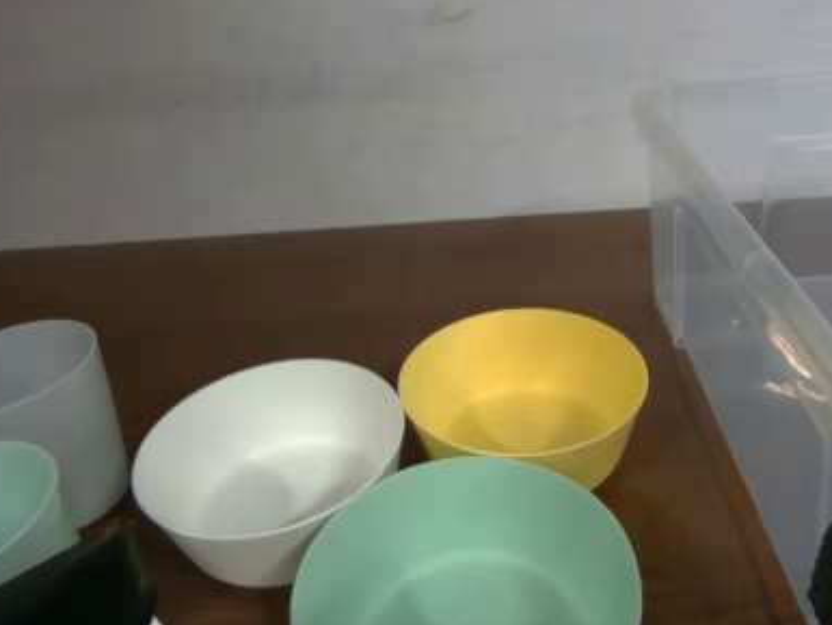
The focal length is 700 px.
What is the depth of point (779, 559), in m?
0.291
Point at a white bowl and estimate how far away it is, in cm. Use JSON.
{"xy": [277, 442], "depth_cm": 36.5}
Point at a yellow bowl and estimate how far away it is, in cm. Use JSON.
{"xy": [526, 379], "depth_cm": 39.8}
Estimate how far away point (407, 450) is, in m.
0.355
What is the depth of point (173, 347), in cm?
47.5
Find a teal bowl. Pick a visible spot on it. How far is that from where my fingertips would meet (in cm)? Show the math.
Where the fingertips would meet: pixel (482, 561), depth ≈ 9.5 cm
Teal bowl: pixel (470, 580), depth ≈ 28.9 cm
Forward = object depth − fingertip depth = 28.9 − 9.5 = 19.4 cm
Right of the fingertips ≈ -0.7 cm
Down from the fingertips ≈ 7.6 cm
Distance = √(forward² + right² + down²) = √(19.4² + (-0.7)² + 7.6²) = 20.8 cm
